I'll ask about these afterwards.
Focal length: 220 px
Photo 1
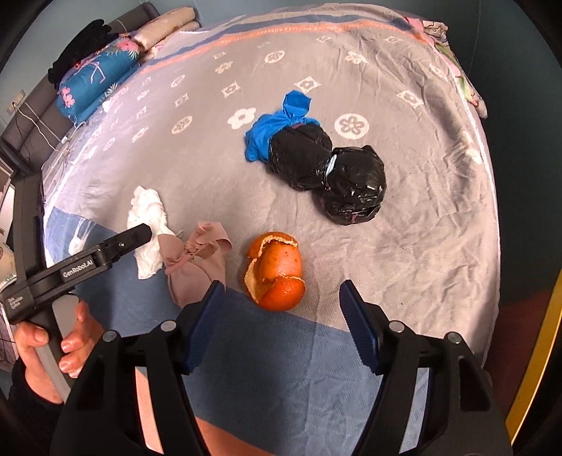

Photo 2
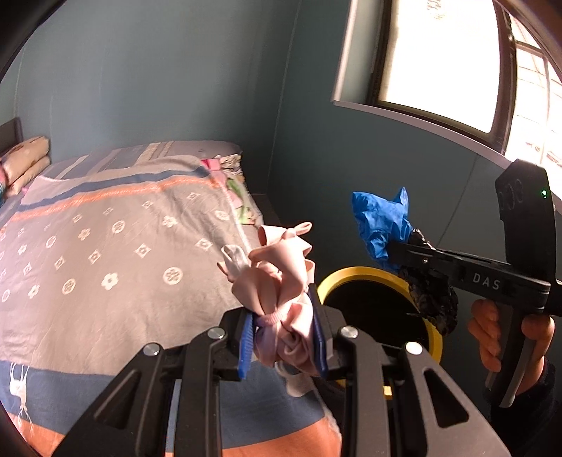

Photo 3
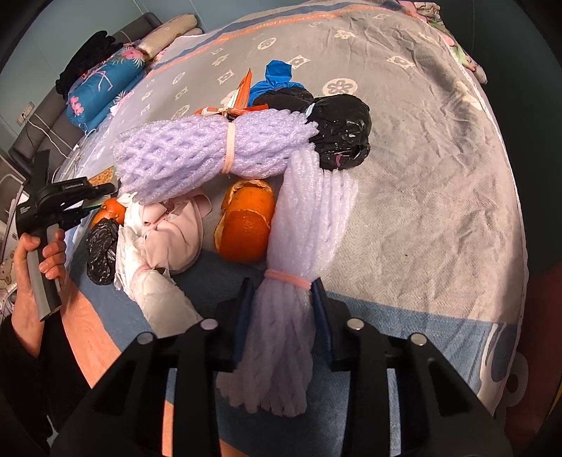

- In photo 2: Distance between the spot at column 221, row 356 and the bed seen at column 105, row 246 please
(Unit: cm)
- 56.9cm
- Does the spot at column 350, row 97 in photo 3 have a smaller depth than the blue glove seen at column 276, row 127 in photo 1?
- yes
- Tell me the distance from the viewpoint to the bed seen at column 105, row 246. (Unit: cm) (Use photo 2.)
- 42.9cm
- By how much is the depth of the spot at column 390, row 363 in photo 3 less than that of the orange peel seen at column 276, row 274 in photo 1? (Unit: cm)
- 8.4cm
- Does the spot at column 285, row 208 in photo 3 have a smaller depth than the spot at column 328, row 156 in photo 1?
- yes
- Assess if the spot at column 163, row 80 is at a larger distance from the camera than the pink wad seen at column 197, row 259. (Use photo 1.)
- yes
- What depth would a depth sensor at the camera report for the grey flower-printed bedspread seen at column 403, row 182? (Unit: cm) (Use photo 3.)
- 13.5cm
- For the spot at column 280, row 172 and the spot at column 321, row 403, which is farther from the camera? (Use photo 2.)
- the spot at column 280, row 172
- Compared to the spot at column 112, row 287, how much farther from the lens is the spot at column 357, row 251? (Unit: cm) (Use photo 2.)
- 37.8cm
